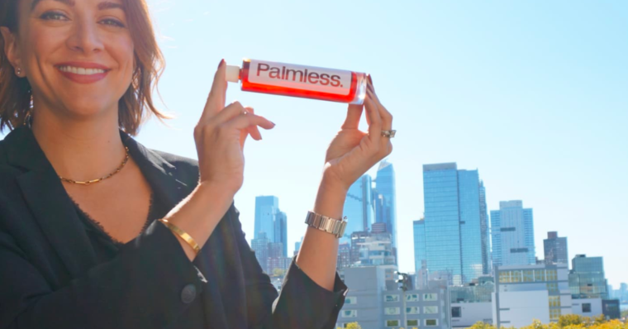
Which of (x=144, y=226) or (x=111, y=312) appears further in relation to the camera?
(x=144, y=226)

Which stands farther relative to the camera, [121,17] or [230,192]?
[121,17]

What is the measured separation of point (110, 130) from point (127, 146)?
101 millimetres

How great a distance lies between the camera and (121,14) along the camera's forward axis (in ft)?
4.70

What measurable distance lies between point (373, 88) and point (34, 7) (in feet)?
2.40

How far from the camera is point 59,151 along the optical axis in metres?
1.45

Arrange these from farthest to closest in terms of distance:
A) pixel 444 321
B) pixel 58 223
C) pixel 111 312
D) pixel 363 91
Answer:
1. pixel 444 321
2. pixel 363 91
3. pixel 58 223
4. pixel 111 312

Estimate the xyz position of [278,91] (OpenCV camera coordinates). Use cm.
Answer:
(-8, -16, 149)

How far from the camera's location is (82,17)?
137cm

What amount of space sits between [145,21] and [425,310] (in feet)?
254

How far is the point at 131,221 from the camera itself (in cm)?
143

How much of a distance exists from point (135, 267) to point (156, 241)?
0.05 meters

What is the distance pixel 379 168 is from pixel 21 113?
86 centimetres

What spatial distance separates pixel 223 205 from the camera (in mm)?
1167

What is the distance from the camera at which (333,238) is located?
5.07ft

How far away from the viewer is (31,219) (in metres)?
1.28

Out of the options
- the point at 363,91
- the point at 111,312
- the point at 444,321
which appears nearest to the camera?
the point at 111,312

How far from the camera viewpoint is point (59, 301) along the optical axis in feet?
3.49

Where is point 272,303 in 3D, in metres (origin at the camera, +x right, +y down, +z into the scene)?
(-0.09, 0.31, 1.56)

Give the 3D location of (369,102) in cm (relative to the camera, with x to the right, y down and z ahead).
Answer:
(12, -14, 155)

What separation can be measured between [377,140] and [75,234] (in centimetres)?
68

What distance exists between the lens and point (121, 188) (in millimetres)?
1500

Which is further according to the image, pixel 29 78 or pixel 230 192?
pixel 29 78
